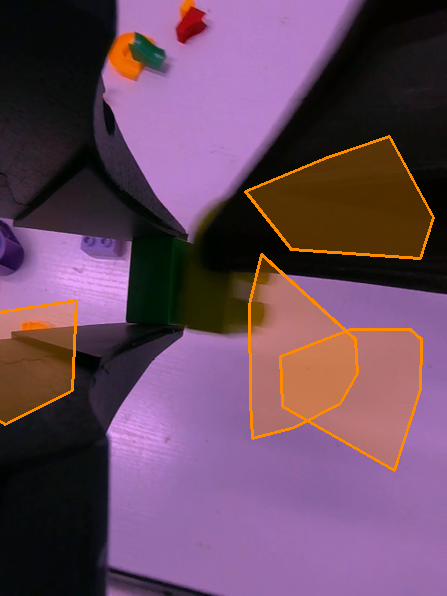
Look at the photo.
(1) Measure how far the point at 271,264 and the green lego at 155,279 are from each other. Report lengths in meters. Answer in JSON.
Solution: {"answer_m": 0.048}
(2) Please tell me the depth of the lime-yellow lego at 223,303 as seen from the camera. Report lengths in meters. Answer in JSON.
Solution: {"answer_m": 0.120}
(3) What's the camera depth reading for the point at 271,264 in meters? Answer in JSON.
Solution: {"answer_m": 0.102}
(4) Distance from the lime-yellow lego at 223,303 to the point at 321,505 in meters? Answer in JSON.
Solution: {"answer_m": 0.262}
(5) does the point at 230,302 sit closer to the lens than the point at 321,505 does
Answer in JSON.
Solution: {"answer": true}
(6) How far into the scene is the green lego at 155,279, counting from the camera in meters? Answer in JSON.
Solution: {"answer_m": 0.132}
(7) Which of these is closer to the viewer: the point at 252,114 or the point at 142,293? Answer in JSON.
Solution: {"answer": "point at 142,293"}
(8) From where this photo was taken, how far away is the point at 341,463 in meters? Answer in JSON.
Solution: {"answer_m": 0.305}
